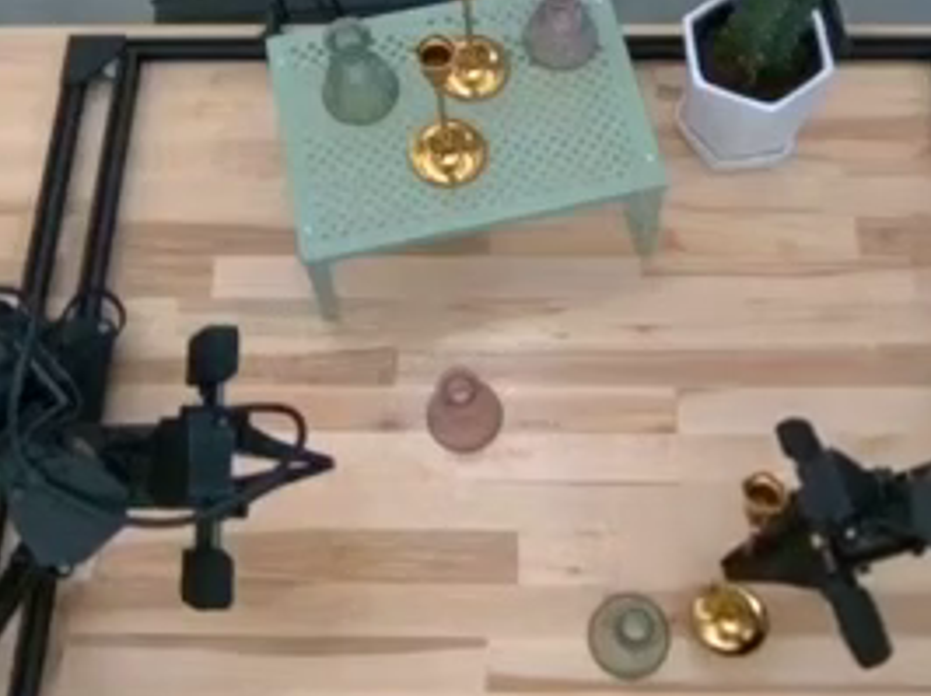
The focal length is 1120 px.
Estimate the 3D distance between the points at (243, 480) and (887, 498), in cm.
45.7
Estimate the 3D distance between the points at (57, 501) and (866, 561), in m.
0.555
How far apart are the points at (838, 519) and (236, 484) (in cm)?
40.5
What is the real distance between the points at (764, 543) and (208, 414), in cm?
42.4
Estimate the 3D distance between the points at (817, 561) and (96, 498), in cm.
50.5
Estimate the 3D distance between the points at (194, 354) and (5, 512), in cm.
15.6
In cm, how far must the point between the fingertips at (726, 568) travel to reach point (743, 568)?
1.8
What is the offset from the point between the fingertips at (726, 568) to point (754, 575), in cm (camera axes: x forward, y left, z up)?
-1.0, -1.9, -0.2
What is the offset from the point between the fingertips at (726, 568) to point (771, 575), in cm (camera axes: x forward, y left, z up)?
-1.6, -3.1, 0.0
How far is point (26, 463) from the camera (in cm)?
62.1
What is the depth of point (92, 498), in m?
0.703
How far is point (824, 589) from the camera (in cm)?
81.9
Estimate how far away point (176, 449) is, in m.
0.664
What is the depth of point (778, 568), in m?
0.832
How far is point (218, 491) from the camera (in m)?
0.721
